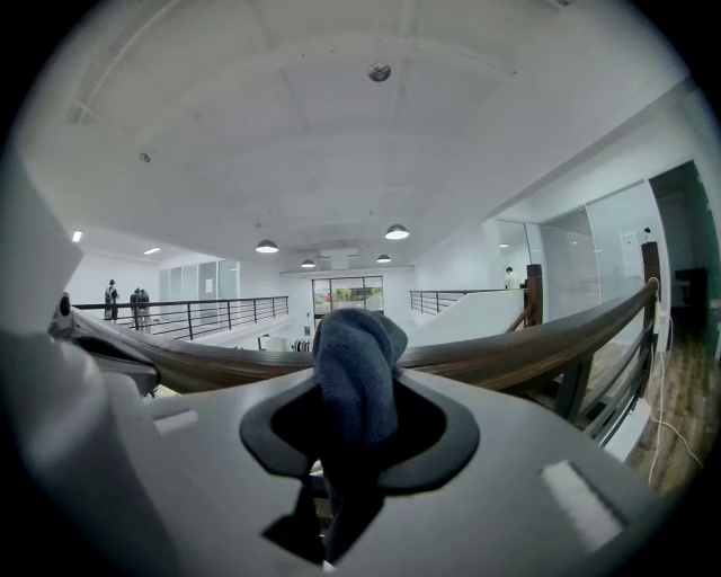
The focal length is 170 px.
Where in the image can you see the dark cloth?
[356,371]

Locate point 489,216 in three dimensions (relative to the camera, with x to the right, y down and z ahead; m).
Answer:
(2.051, -1.064, 2.298)

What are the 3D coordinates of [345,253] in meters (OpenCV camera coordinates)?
(-0.662, -1.080, 6.172)

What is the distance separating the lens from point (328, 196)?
3.938 meters

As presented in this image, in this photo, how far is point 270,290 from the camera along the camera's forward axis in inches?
262.34

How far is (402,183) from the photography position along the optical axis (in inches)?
137.98

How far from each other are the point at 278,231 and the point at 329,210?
2043 mm

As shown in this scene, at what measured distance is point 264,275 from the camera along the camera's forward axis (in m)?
6.143

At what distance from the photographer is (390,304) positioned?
7956 millimetres

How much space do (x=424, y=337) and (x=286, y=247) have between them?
662.5cm

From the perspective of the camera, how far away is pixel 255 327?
192.23 inches

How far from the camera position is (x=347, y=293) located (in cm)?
815.6

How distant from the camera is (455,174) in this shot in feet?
9.038

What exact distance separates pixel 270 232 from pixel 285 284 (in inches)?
129.18

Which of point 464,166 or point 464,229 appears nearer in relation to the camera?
point 464,166

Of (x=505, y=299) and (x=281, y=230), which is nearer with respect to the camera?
(x=505, y=299)

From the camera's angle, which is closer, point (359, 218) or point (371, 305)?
point (359, 218)

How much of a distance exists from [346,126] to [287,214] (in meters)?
3.056
